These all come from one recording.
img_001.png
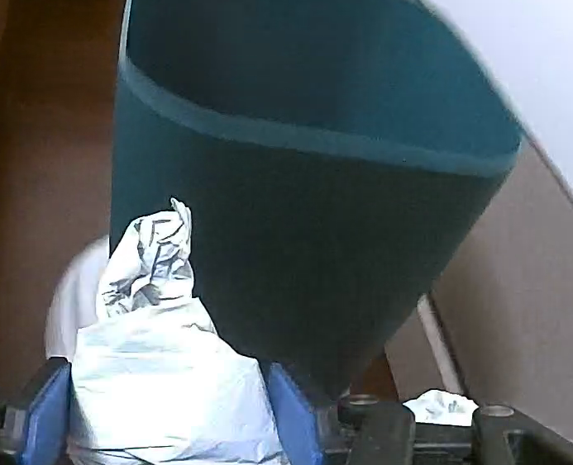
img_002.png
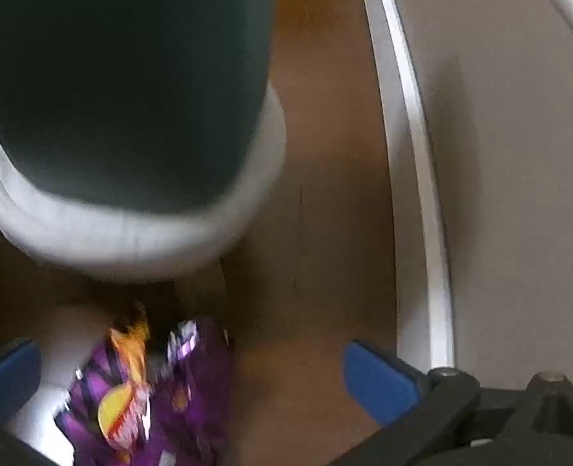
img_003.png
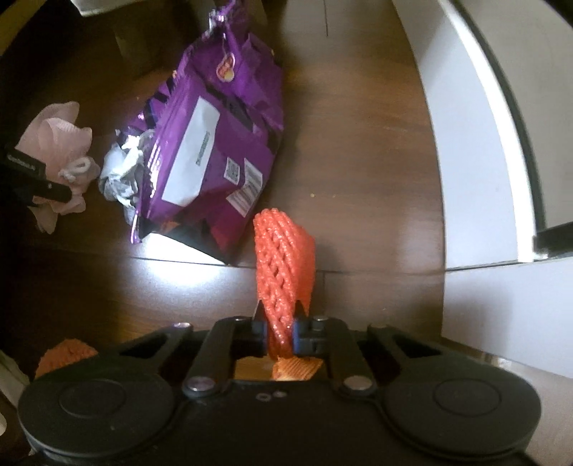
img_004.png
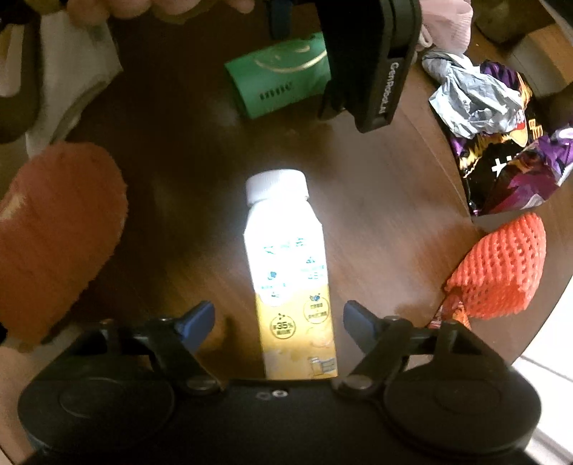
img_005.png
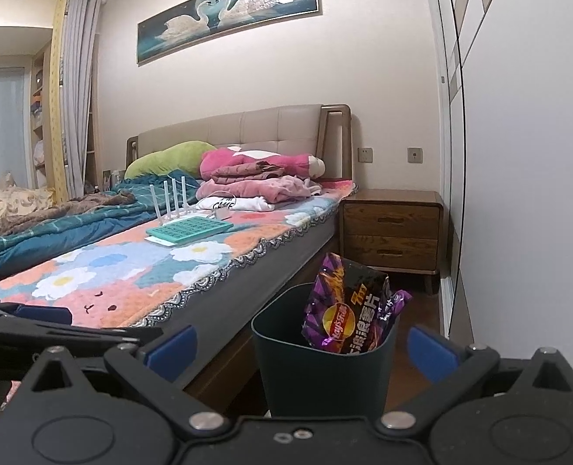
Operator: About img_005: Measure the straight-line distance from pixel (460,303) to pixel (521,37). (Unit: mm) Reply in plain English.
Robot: The actual distance between pixel (460,303) and pixel (521,37) is close to 783 millimeters.
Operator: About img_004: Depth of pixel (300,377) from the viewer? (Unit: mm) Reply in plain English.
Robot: Pixel (300,377) lies at roughly 151 millimeters from the camera.
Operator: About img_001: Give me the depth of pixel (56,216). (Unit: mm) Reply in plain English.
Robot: The estimated depth of pixel (56,216) from the camera is 766 millimeters.
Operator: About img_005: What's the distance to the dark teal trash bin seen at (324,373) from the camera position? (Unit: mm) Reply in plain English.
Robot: The dark teal trash bin seen at (324,373) appears at a camera distance of 414 millimeters.
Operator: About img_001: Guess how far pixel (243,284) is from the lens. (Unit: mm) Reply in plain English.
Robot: The estimated depth of pixel (243,284) from the camera is 328 millimeters.
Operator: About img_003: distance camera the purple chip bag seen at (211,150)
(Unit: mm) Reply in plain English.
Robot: The purple chip bag seen at (211,150) is at a depth of 145 millimeters.
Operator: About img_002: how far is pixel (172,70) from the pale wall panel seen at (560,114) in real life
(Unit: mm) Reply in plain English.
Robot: The segment joining the pale wall panel seen at (560,114) and pixel (172,70) has a length of 227 millimeters.
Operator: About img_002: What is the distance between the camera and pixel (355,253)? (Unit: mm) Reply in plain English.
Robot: Pixel (355,253) lies at roughly 529 millimeters from the camera.
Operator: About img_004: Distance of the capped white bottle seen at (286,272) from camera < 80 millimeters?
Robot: No
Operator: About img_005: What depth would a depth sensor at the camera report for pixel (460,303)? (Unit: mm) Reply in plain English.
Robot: From the look of it, pixel (460,303) is 859 millimeters from the camera.
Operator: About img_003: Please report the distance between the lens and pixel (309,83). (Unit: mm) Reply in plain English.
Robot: Pixel (309,83) has a depth from the camera of 238 millimeters.
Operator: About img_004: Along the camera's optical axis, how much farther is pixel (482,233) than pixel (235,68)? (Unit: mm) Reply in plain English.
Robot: With pixel (235,68) set to zero depth, pixel (482,233) sits at 54 millimeters.
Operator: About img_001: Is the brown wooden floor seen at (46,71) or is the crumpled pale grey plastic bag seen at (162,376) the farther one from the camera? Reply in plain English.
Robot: Checking the brown wooden floor seen at (46,71) against the crumpled pale grey plastic bag seen at (162,376), the farther from the camera turns out to be the brown wooden floor.
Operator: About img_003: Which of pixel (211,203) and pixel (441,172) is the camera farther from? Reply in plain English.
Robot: From the camera's viewpoint, the farther of pixel (211,203) and pixel (441,172) is pixel (441,172).
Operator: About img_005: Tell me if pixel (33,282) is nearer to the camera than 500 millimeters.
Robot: No
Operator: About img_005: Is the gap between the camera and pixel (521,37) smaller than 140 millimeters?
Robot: No
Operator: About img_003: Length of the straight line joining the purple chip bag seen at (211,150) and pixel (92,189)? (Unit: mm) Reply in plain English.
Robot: The 3D distance between the purple chip bag seen at (211,150) and pixel (92,189) comes to 199 millimeters.
